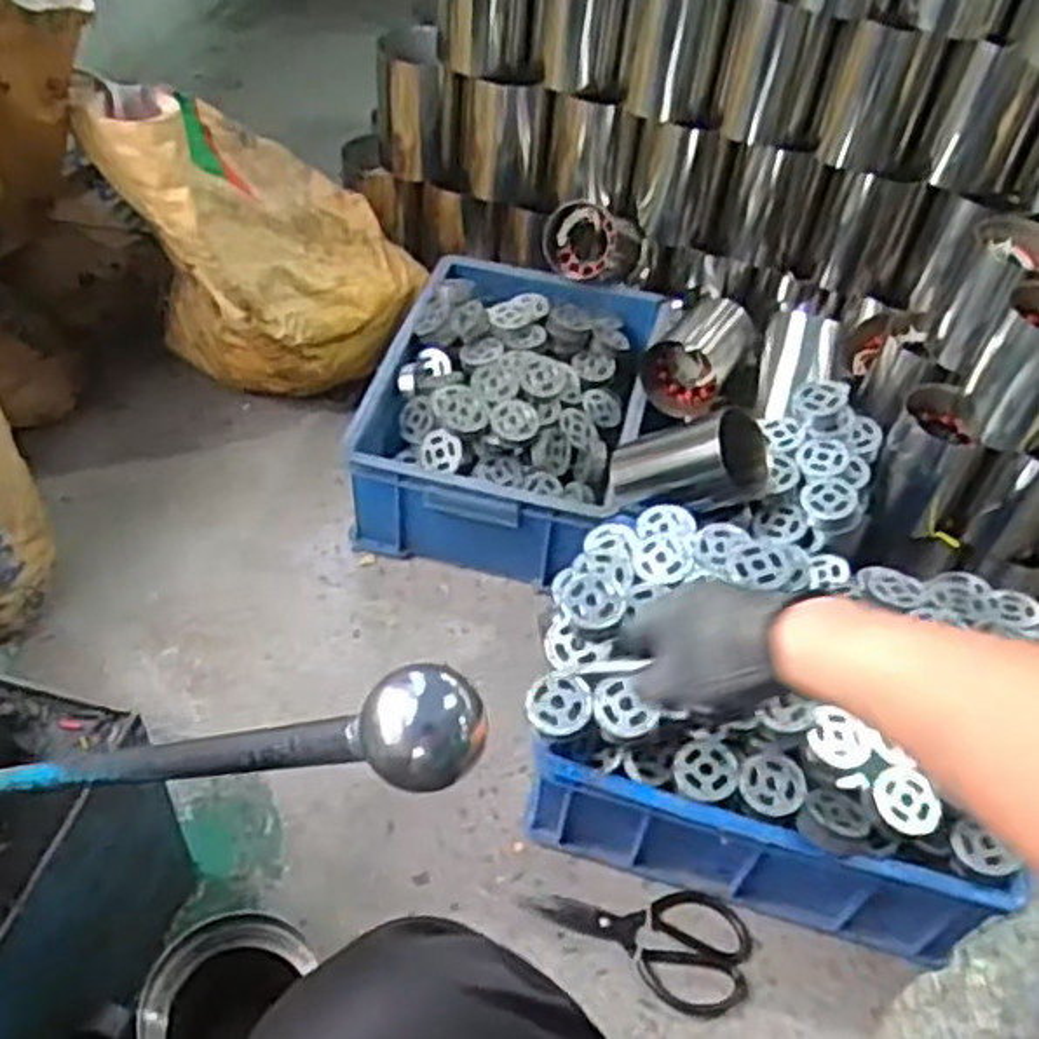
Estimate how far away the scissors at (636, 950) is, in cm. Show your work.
Opposite edges: (546, 895), (721, 1017)
Actual span across the view ≈ 18.4 cm
Span in pixels = √((721 − 546)² + (1017 − 895)²) = 213 px
Focal length ≈ 1000 px
Distance from the camera = focal length × actual span / span in pixels = 1000 × 18.4 / 213 = 86.4 cm
